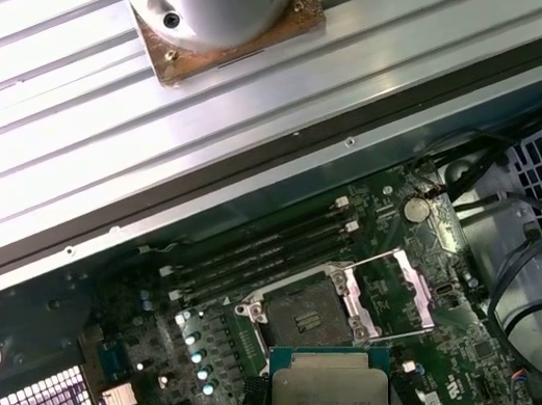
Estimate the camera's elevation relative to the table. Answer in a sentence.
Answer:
The camera is at 0.351 metres.
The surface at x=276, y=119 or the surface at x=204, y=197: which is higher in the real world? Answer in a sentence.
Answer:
It's the surface at x=204, y=197.
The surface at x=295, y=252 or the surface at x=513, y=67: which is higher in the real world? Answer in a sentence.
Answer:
The surface at x=513, y=67 is higher.
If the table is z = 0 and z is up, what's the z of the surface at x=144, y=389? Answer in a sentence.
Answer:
It's 0.022 metres up.
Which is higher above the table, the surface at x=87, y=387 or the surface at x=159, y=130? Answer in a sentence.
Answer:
It's the surface at x=87, y=387.
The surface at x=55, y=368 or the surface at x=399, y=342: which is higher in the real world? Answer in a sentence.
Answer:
It's the surface at x=55, y=368.
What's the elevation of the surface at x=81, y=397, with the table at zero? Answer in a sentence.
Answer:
It's 0.062 metres up.
